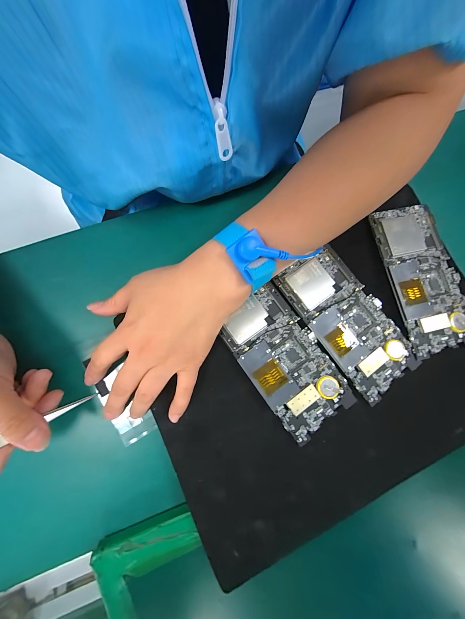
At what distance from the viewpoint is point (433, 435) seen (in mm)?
229

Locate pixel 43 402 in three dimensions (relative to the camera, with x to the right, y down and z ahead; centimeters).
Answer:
(-16.4, 8.1, 20.0)

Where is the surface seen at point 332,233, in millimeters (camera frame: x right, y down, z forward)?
(83, -63, 191)

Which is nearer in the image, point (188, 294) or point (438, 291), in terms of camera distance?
point (188, 294)

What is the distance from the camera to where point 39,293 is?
0.780 ft

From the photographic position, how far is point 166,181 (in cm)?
18.3

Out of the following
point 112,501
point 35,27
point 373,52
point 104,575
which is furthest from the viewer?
point 112,501

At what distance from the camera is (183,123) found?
156 millimetres

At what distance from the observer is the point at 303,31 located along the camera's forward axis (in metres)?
0.155

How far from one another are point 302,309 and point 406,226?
0.466 feet

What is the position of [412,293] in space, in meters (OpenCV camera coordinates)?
(0.178, -0.016, 0.228)

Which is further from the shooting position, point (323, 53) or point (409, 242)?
point (409, 242)

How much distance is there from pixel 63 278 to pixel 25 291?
35 mm

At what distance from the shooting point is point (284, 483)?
0.206 meters

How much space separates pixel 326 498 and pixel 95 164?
0.340 m

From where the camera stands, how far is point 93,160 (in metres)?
0.187

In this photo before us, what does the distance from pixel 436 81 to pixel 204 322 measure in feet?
0.765

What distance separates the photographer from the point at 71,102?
0.156 metres

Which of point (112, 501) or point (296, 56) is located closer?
point (296, 56)

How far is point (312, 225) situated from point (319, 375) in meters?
0.135

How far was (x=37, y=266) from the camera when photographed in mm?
240

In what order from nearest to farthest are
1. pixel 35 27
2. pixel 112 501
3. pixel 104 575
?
pixel 35 27 → pixel 104 575 → pixel 112 501

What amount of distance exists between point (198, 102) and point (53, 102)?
0.338 feet
